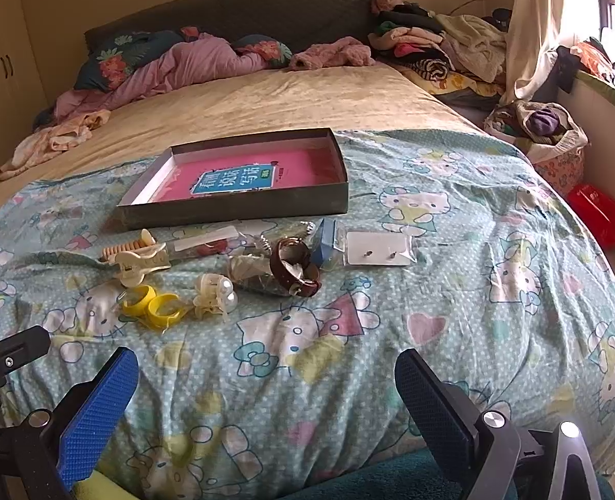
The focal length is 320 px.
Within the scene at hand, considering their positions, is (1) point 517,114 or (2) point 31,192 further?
(1) point 517,114

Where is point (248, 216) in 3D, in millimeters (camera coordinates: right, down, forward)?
(-71, -41, 378)

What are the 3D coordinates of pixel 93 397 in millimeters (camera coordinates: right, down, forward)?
(-63, 44, 71)

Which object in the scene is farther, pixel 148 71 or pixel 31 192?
pixel 148 71

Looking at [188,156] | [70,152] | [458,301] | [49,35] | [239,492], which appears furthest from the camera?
[49,35]

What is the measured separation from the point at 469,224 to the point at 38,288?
0.553m

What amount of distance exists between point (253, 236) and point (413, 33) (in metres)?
1.673

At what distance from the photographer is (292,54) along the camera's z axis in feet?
4.774

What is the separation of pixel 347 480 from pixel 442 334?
0.136 metres

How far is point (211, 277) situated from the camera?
0.268 meters

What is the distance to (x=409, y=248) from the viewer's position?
0.316 meters

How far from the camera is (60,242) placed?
37.8 cm

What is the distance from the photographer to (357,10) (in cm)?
162.5

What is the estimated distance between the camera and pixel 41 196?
526mm

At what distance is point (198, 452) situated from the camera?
0.191m

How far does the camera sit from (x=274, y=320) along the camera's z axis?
0.890 feet

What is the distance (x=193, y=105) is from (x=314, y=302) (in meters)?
0.982

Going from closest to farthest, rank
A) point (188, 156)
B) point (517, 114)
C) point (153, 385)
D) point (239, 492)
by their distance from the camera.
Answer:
point (239, 492) < point (153, 385) < point (188, 156) < point (517, 114)

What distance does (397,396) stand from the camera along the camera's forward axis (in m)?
0.210

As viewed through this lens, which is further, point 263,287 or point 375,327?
point 263,287

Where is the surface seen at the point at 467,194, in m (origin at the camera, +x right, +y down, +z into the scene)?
(0.227, -0.079, 0.402)

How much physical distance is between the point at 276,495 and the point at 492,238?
340mm

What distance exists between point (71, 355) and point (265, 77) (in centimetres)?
132.8
